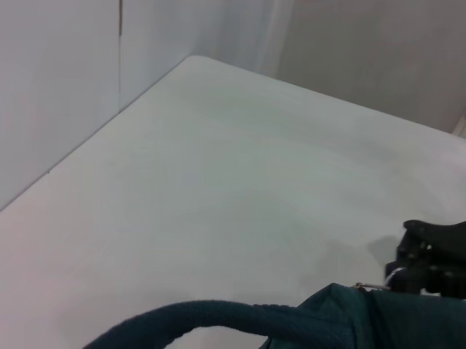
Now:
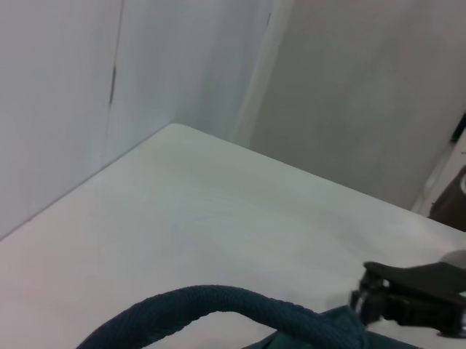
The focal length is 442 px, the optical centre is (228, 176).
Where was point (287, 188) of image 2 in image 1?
[321, 120]
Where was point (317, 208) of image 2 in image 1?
[355, 140]
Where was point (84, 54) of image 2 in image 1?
out of view
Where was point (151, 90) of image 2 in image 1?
[164, 19]
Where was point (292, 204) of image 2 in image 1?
[327, 138]
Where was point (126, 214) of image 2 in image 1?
[148, 159]
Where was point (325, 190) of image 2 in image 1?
[363, 119]
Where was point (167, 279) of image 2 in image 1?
[197, 228]
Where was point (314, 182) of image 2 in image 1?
[351, 111]
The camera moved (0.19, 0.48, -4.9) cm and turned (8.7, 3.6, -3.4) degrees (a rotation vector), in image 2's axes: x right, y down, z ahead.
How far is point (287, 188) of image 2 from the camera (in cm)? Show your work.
Same point in image 1: (321, 120)
Lens distortion: small
With the camera's turn undone = (321, 120) rotated by (-8.7, -3.6, 3.4) degrees = (293, 192)
Shift in x = 293 - 287 = 6 px, too small to triangulate
Estimated depth: about 71.9 cm
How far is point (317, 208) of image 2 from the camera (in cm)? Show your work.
Same point in image 1: (355, 140)
Lens distortion: small
With the camera's turn undone = (355, 140) rotated by (-8.7, -3.6, 3.4) degrees = (325, 214)
Shift in x = 325 - 317 = 8 px, too small to triangulate
Estimated depth: about 69.2 cm
